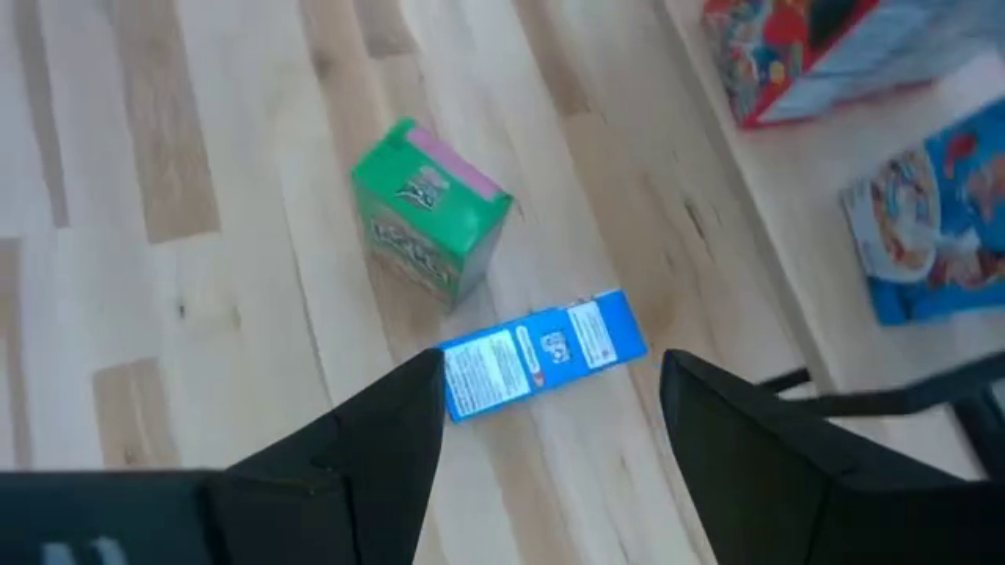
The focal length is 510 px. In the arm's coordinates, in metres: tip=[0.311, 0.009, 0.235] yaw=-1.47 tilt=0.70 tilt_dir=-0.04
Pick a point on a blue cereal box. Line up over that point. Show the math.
Blue cereal box: at (927, 206)
Spot straight below the gripper: (482, 431)
Gap right in the picture: about 0.173 m
Gap up in the picture: about 0.082 m
Picture right, in the arm's axes = (cos(yaw), sin(yaw)) = (cos(-1.47), sin(-1.47)) = (0.101, -0.995)
Picture up, in the arm's axes = (-sin(yaw), cos(yaw)) = (0.995, 0.101)
Move = gap right * picture right + gap up * picture up = 0.173 * (0.101, -0.995) + 0.082 * (0.995, 0.101) = (0.099, -0.164) m
New position = tip + move = (0.311, 0.009) + (0.099, -0.164) = (0.410, -0.155) m
Distance to move = sqrt(0.099^2 + (-0.164)^2) = 0.192 m
Lined up before the move (within 0.02 m)? 0.192 >= 0.02, so no
